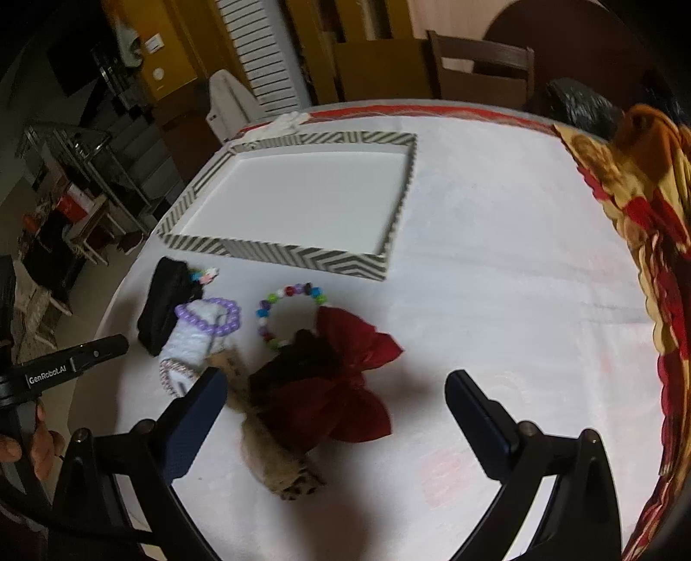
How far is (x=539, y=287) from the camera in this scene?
0.645 feet

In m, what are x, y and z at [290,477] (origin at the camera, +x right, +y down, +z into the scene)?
(-0.029, 0.119, 0.142)

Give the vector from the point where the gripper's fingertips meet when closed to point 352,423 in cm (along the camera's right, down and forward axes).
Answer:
(1.2, 5.1, 3.7)

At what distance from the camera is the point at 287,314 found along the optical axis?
239mm

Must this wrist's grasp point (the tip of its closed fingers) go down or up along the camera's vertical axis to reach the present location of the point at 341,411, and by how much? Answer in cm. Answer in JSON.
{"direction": "down", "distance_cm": 4.2}

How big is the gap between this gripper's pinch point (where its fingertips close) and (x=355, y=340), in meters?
0.063

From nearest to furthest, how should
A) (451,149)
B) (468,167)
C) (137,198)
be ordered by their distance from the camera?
(468,167), (451,149), (137,198)

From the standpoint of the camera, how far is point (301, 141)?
0.369 metres

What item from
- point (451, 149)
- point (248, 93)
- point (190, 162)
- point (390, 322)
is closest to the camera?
point (390, 322)

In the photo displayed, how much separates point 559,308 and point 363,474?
0.733ft

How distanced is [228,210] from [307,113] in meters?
0.310

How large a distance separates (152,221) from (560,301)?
2493mm

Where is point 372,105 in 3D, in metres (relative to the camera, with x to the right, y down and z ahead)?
(0.085, -0.417, 0.469)

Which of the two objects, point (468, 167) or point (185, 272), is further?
point (468, 167)

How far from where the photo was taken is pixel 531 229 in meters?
0.230

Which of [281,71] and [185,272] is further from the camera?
[281,71]

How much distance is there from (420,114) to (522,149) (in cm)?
20.9

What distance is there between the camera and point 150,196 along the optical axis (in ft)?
6.021

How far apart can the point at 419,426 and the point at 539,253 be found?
0.695 ft

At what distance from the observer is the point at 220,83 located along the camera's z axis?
69.6 centimetres

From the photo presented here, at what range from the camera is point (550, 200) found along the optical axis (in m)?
0.245

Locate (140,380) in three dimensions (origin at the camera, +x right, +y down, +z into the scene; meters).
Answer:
(-0.226, 0.099, 0.237)

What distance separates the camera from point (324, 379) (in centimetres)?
17.6

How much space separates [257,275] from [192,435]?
21.3 cm

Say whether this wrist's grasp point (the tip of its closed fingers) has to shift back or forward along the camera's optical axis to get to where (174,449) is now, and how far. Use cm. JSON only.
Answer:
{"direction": "back", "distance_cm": 6.8}

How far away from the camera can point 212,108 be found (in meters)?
0.780

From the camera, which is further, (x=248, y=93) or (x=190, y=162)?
(x=190, y=162)
